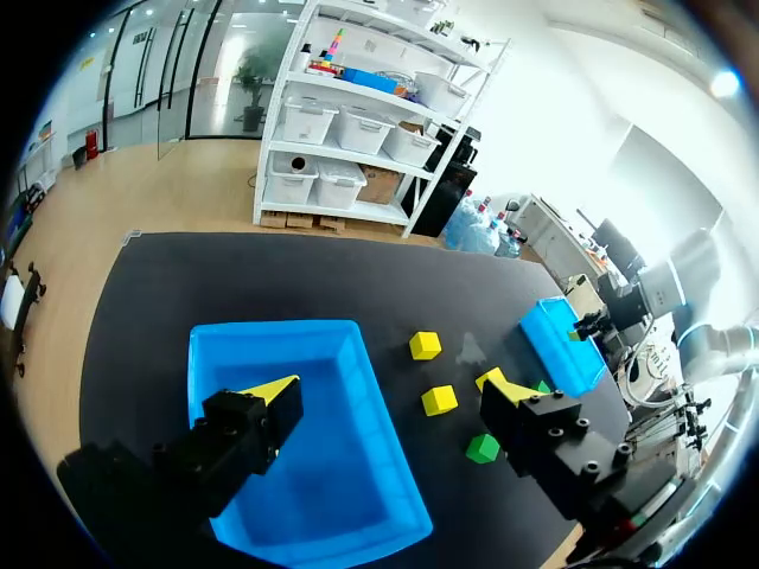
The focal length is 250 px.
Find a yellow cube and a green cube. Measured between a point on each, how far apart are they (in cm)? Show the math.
Yellow cube: pixel (425, 343), depth: about 32.7 cm
Green cube: pixel (483, 449), depth: about 24.6 cm
Difference in the image plane: about 14.2 cm
Depth difference = 32.7 - 24.6 = 8.1 cm
Total distance = sqrt(difference in the image plane^2 + depth difference^2) = sqrt(14.2^2 + 8.1^2) = 16.3 cm
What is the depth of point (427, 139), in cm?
131.5
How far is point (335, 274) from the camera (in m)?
0.39
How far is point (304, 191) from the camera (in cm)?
135.2
